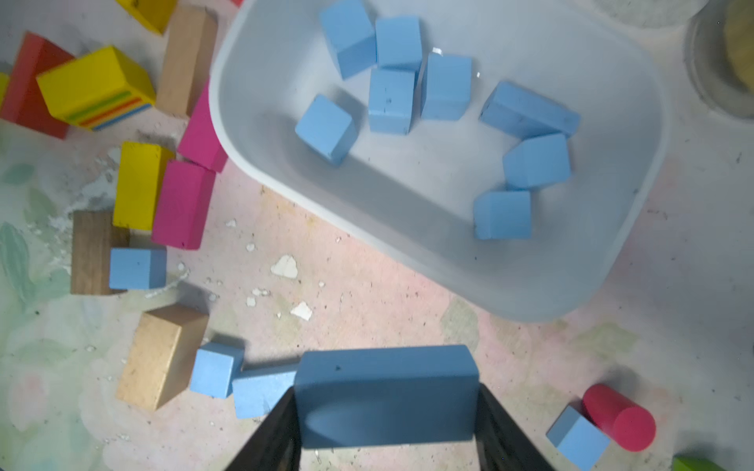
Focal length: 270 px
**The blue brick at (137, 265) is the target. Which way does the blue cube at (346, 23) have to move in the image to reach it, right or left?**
left

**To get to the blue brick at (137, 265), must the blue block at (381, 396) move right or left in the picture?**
left

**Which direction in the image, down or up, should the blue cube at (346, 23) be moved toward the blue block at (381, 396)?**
down

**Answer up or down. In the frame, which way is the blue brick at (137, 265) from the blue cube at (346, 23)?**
down

